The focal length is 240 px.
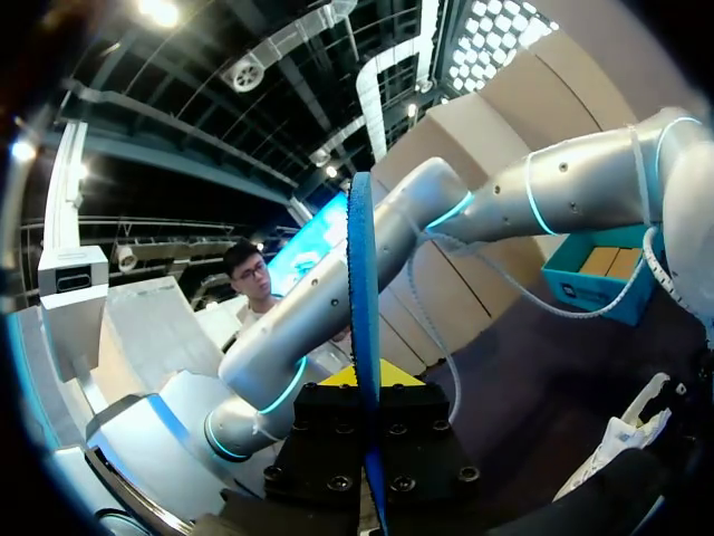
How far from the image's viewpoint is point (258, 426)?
29.8cm

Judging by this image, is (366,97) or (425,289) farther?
(366,97)

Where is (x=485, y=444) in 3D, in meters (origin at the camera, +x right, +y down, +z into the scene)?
(0.277, 0.416, 0.413)

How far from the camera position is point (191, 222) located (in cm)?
413.2

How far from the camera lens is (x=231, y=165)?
4.322 m

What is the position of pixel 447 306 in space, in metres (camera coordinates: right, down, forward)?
(0.671, 0.282, 2.004)

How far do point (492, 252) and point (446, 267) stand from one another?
412 millimetres

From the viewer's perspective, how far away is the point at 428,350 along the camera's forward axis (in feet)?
6.938

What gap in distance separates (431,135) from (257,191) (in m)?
4.920

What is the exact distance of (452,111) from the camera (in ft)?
4.740

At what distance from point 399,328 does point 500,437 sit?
5.675ft

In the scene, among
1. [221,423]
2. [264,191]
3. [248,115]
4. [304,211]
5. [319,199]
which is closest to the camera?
[221,423]

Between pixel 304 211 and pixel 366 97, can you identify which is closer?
pixel 366 97

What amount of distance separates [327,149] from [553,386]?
6316mm

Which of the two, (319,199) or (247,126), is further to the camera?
(319,199)

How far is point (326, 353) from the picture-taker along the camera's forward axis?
0.752 meters

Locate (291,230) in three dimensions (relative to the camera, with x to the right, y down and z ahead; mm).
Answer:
(-2387, -1307, 6600)

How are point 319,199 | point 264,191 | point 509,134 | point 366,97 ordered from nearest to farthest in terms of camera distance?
point 509,134 < point 366,97 < point 264,191 < point 319,199

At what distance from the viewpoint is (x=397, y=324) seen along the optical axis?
2119mm

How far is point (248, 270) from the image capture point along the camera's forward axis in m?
0.784

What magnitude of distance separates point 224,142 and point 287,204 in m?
2.674

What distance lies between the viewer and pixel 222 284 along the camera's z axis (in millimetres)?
5813

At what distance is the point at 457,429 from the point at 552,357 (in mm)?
332
